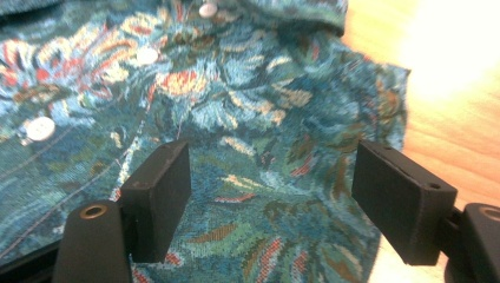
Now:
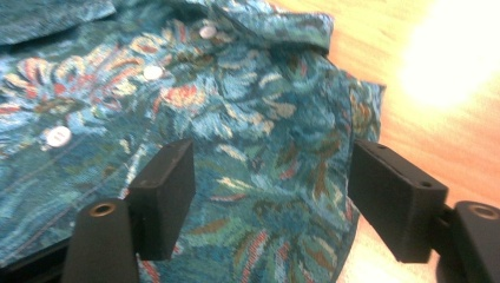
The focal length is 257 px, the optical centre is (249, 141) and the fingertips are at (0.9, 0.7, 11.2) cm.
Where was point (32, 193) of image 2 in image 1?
[10, 195]
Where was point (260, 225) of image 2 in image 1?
[272, 232]
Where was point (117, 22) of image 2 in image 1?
[106, 1]
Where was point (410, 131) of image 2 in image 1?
[437, 120]
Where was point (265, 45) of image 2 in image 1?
[273, 24]
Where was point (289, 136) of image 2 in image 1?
[303, 127]
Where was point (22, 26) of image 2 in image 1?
out of view
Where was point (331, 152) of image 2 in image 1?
[353, 147]
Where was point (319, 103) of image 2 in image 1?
[340, 90]
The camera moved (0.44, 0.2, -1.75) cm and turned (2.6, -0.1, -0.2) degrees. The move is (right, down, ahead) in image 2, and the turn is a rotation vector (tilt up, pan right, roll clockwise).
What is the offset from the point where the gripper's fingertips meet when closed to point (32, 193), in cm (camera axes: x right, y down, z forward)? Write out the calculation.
Same point in image 1: (10, 195)
Lens distortion: small
With the camera's turn undone = (10, 195) rotated by (-2.6, 0.1, 0.2) degrees = (8, 206)
Disparity in x = 8 - 32 = -24 px
Pixels from centre = 8 - 249 = -241 px
Depth = (focal length × move right - pixels from centre × move ahead) / disparity = (257 × 0.44 - (-241) × (-1.75)) / (-24) = (113.08 - 421.75) / (-24) = -308.67 / (-24) = 12.9 cm
Right of the camera = (x - centre x) × depth / focal length = (32 - 249) × 12.9 / 257 = -10.9 cm
Down from the camera = (y - centre y) × depth / focal length = (193 - 141) × 12.9 / 257 = 2.6 cm
From the fingertips = (right, down, depth) - fingertips = (-10.9, 2.6, 12.9) - (0.9, 0.7, 11.2) = (-11.8, 1.9, 1.7) cm
Between the fingers? no
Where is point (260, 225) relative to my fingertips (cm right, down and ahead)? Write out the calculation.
Same point in image 1: (272, 232)
Lens distortion: small
With the camera's turn undone = (272, 232) rotated by (-2.6, 0.1, 0.2) degrees = (273, 245)
Disparity in y = 245 - 225 = 20 px
Pixels from centre = 245 - 141 = 104 px
Depth = (focal length × move down - pixels from centre × move ahead) / disparity = (257 × 0.2 - 104 × (-1.75)) / 20 = (51.4 - (-182)) / 20 = 233.4 / 20 = 11.7 cm
Right of the camera = (x - centre x) × depth / focal length = (260 - 249) × 11.7 / 257 = 0.5 cm
Down from the camera = (y - centre y) × depth / focal length = (225 - 141) × 11.7 / 257 = 3.8 cm
From the fingertips = (right, down, depth) - fingertips = (0.5, 3.8, 11.7) - (0.9, 0.7, 11.2) = (-0.4, 3.1, 0.5) cm
Between the fingers? no
